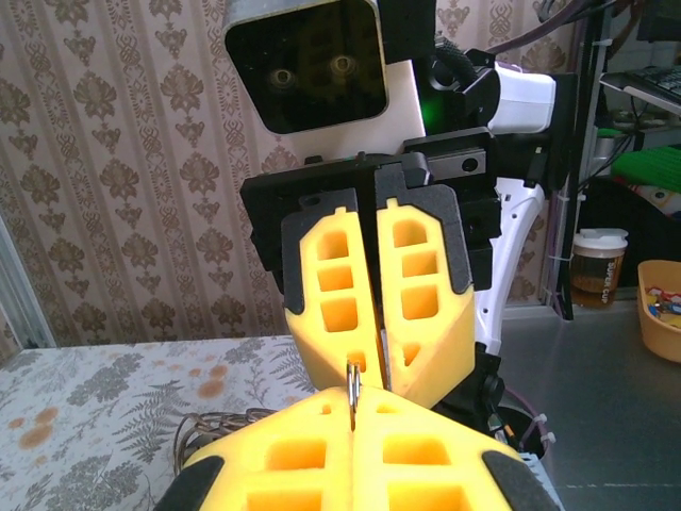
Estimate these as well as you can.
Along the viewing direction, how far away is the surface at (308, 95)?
13.2 centimeters
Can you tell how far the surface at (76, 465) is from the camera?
52.6 centimeters
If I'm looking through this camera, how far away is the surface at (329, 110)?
14.0 centimeters
